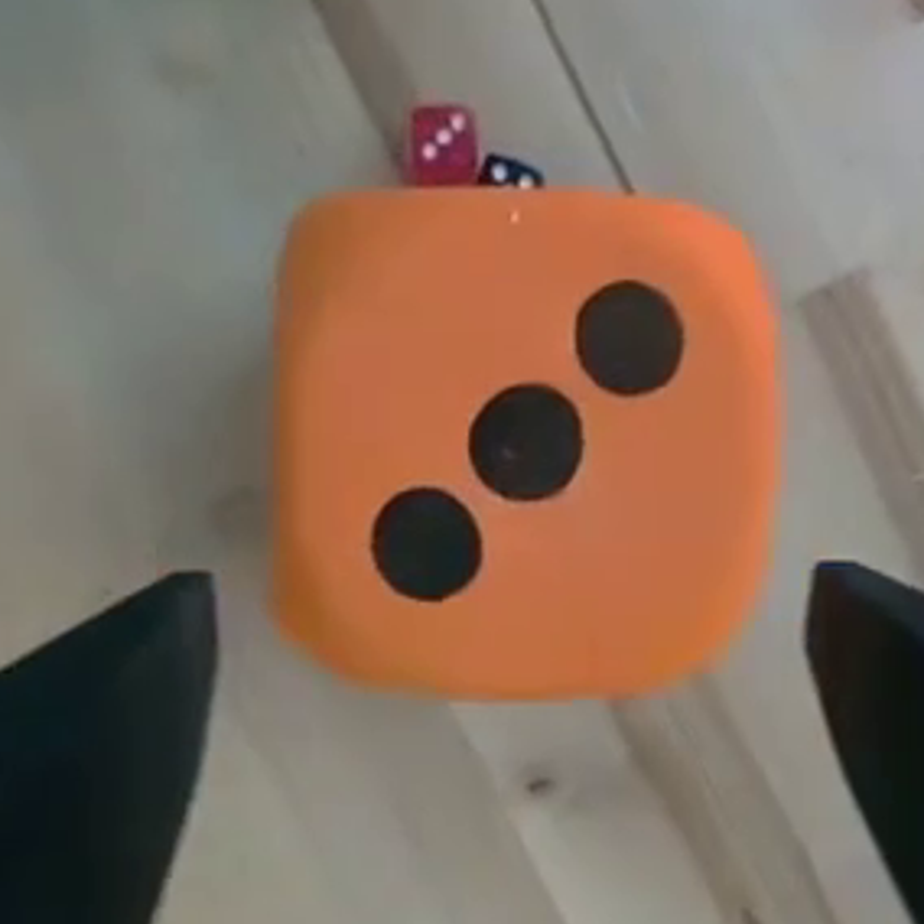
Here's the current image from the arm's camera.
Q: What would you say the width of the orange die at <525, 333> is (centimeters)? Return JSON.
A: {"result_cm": 7.7}
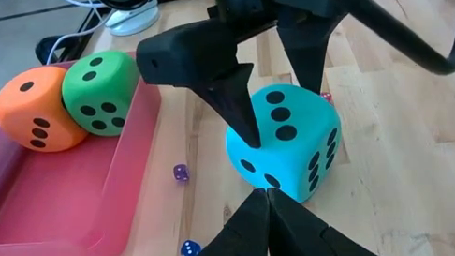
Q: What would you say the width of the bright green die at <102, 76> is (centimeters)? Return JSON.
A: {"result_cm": 7.8}
